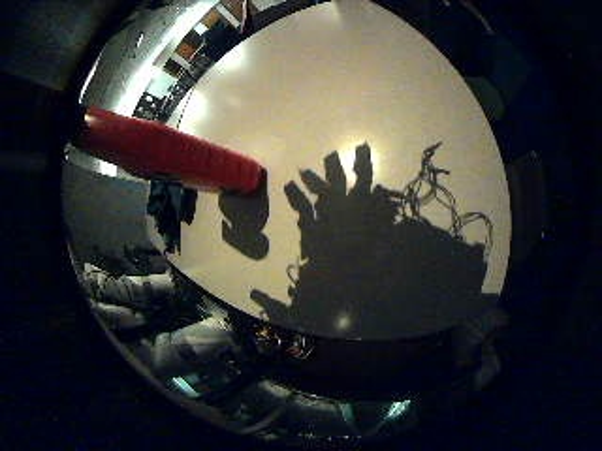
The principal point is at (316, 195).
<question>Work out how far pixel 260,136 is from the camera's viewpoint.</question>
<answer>18.7 cm</answer>
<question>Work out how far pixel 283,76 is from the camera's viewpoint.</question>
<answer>19.8 cm</answer>
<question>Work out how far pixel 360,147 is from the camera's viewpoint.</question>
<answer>13.5 cm</answer>
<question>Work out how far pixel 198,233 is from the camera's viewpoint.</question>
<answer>21.8 cm</answer>
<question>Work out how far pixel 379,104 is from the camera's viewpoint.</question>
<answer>13.4 cm</answer>
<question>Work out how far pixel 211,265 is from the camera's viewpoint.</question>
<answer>19.3 cm</answer>
